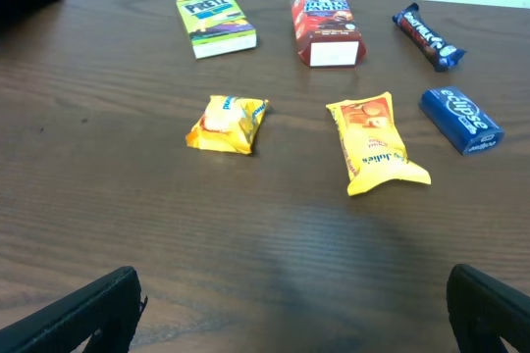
how far to strafe and how far to raise or lower to aim at the red snack box at column 329, row 42
right by 1.7in and up by 2.3in

How far forward along the gripper's axis does the red snack box at column 329, row 42 sit relative to the gripper's fingertips?
12.5in

How much reach is still needed along the approach axis to get level with the green-yellow Pretz box at column 220, row 30?
13.6in

